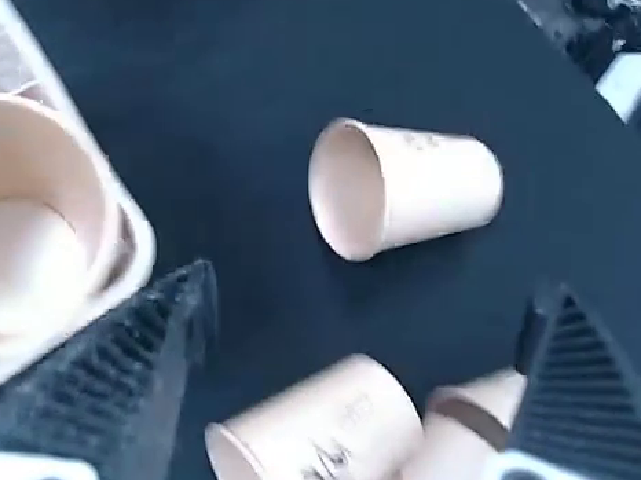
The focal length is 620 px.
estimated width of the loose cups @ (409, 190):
64 mm
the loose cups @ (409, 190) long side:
111 mm
